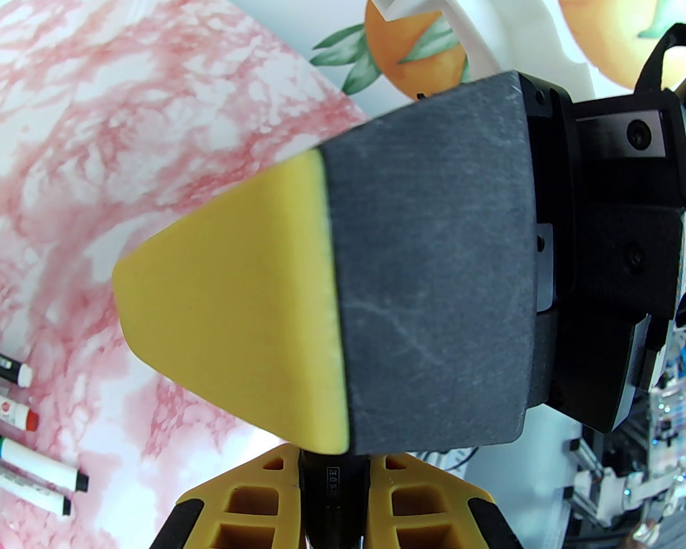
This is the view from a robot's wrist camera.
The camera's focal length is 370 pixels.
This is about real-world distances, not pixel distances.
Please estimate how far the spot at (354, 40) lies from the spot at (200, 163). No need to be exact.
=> Around 33 cm
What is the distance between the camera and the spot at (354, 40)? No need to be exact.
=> Around 47 cm
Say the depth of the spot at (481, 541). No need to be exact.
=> Around 5 cm
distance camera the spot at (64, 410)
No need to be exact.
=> Around 17 cm
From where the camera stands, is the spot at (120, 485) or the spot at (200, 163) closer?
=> The spot at (120, 485)
